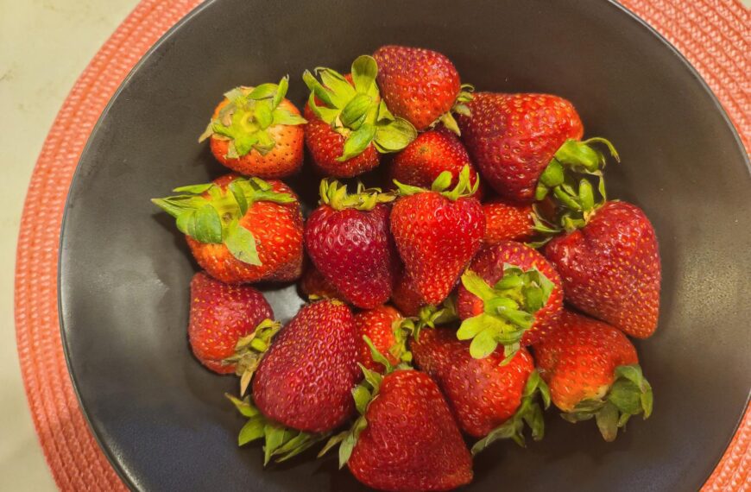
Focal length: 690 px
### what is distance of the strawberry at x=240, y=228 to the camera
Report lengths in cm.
22.2 cm, roughly.

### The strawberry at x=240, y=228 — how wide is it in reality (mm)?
Maybe 35 mm.

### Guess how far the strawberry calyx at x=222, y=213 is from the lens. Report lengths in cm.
Maybe 22.6 cm.

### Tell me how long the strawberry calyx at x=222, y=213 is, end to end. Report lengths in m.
It's 0.046 m long.

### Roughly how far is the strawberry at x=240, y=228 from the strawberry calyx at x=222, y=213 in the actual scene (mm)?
Looks like 9 mm.

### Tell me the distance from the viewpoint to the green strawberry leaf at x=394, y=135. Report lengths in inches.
The green strawberry leaf at x=394, y=135 sits about 9.2 in away.

